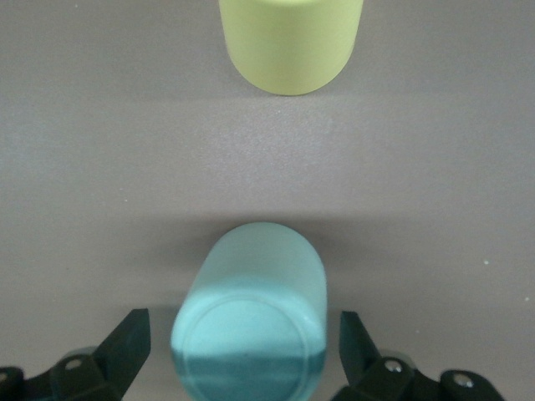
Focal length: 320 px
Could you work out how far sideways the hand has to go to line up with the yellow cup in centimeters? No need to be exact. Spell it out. right by two centimetres
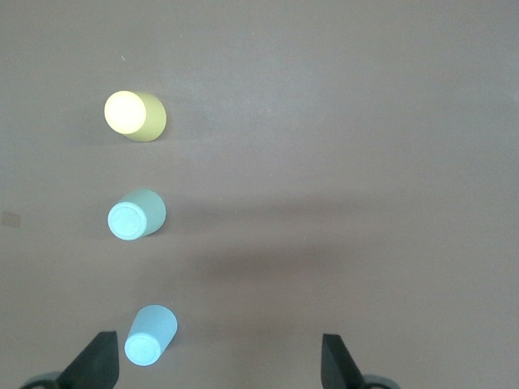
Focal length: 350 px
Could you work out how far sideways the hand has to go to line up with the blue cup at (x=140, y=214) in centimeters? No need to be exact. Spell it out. left by fourteen centimetres
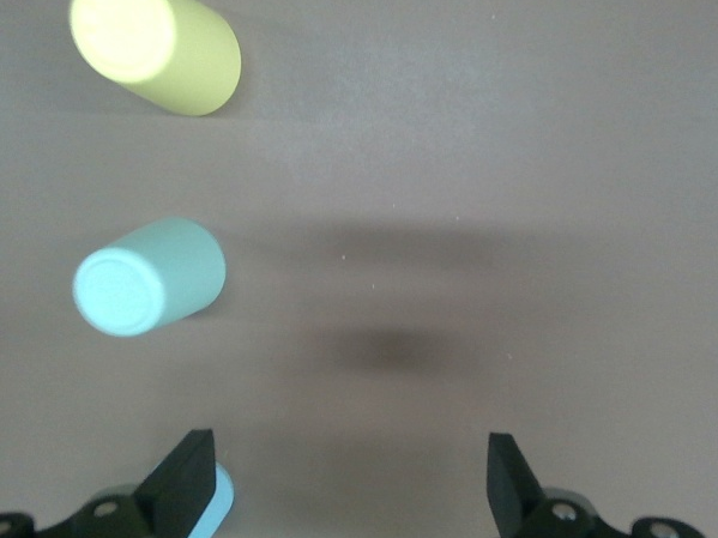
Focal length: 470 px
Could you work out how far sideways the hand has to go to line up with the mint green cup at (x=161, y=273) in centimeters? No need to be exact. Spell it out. left by thirteen centimetres
